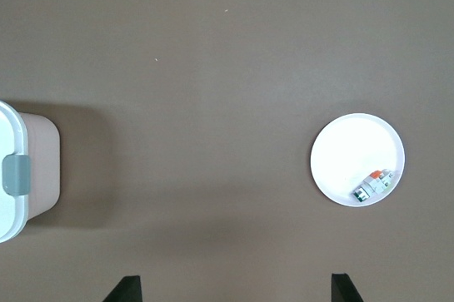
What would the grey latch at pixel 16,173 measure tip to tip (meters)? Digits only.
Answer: 0.066
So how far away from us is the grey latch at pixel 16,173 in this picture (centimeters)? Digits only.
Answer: 50.0
